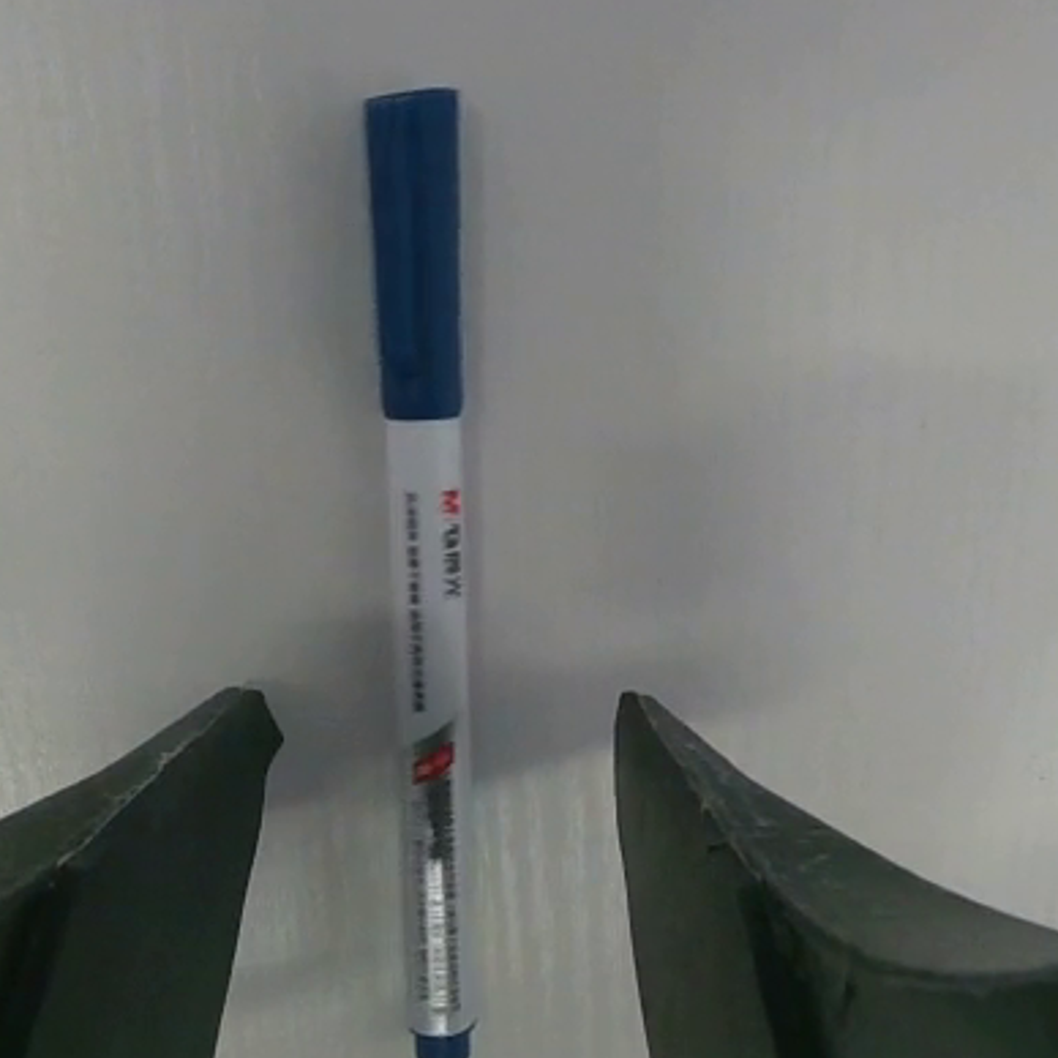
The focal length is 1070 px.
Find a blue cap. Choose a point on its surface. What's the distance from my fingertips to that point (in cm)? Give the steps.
Where the fingertips would meet: pixel (488, 720), depth ≈ 14.9 cm
Blue cap: pixel (413, 126), depth ≈ 13.0 cm
Ahead = object depth − fingertip depth = 13.0 − 14.9 = -1.9 cm
Right of the fingertips ≈ -0.9 cm
Down from the fingertips ≈ -7.5 cm
Straight-line distance = √(ahead² + right² + down²) = √((-1.9)² + (-0.9)² + (-7.5)²) = 7.8 cm
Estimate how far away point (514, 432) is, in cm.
15.1
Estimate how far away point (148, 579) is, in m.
0.14
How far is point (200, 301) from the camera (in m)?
0.14
